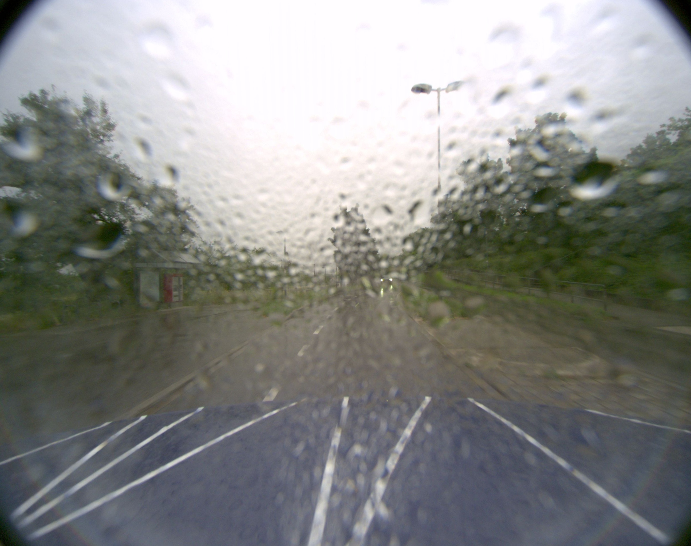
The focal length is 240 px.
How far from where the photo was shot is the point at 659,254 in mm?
10266

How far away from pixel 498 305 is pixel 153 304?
18.5 m

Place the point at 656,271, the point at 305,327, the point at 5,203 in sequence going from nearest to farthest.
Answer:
the point at 305,327 < the point at 656,271 < the point at 5,203

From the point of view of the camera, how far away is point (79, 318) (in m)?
9.37

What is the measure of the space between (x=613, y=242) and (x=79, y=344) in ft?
70.1

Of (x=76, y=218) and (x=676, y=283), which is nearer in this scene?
(x=676, y=283)

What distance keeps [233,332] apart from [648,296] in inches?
579

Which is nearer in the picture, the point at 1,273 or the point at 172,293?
the point at 172,293

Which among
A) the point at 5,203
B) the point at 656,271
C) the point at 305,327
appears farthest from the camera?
the point at 5,203

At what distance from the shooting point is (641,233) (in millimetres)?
10964

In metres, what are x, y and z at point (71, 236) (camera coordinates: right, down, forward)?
(-11.25, -1.58, 9.89)

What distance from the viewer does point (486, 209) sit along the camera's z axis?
27957 millimetres

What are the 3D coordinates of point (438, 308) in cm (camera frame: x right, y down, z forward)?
(324, 114, 856)

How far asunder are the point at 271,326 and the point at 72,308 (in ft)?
26.9

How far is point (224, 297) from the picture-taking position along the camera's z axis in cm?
1707

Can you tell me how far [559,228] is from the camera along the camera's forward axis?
21.3 metres

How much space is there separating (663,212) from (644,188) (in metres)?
1.41

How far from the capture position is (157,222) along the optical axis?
495 inches

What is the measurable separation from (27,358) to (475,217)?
3203 centimetres

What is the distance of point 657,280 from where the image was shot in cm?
879

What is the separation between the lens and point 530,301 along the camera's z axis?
11.1 m

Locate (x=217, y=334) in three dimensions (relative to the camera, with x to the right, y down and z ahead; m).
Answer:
(-3.75, 1.70, 7.04)

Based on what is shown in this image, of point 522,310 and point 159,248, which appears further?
point 159,248
